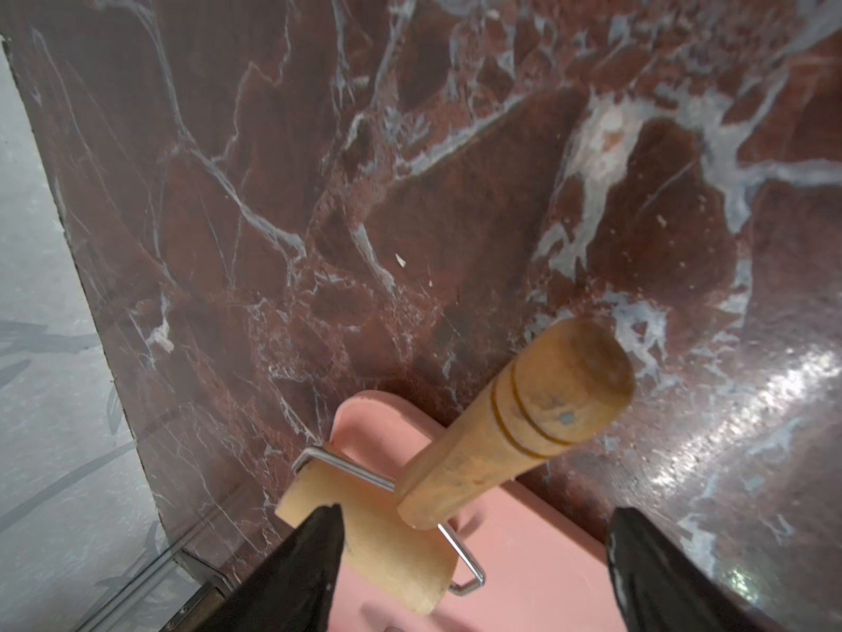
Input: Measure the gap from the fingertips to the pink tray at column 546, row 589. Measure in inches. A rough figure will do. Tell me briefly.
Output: About 6 inches.
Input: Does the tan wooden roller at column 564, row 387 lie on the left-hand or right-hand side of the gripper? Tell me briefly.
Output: Looks like right.
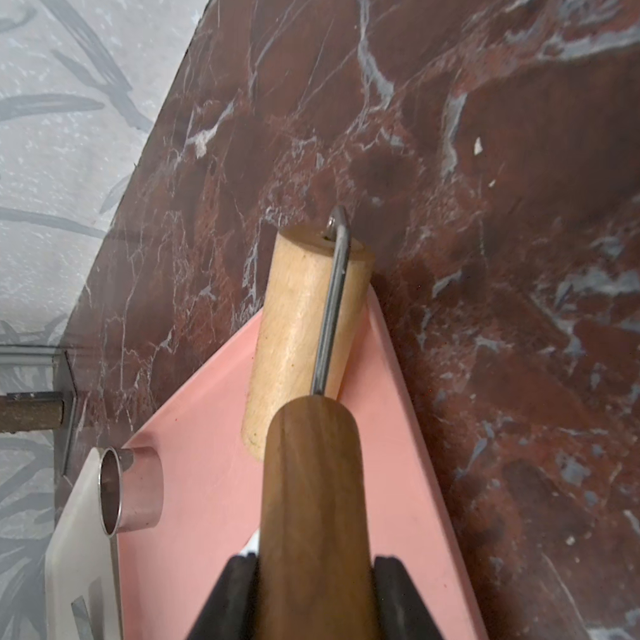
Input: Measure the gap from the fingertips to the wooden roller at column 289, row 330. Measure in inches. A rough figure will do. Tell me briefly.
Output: About 3 inches.
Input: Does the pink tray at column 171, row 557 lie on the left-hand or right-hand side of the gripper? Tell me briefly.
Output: Looks like left.
